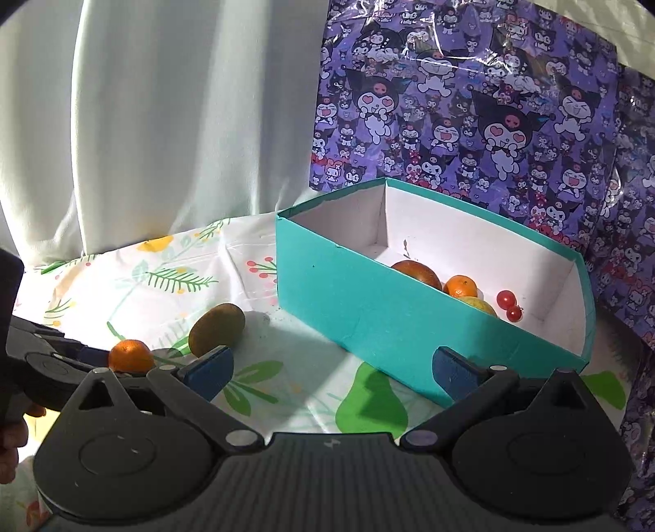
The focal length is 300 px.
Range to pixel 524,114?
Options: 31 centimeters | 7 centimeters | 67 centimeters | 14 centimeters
31 centimeters
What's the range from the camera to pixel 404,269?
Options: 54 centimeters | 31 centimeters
31 centimeters
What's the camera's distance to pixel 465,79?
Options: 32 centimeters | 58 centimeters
32 centimeters
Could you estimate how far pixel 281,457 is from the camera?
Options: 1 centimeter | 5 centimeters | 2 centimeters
5 centimeters
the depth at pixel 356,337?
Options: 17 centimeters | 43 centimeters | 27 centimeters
27 centimeters
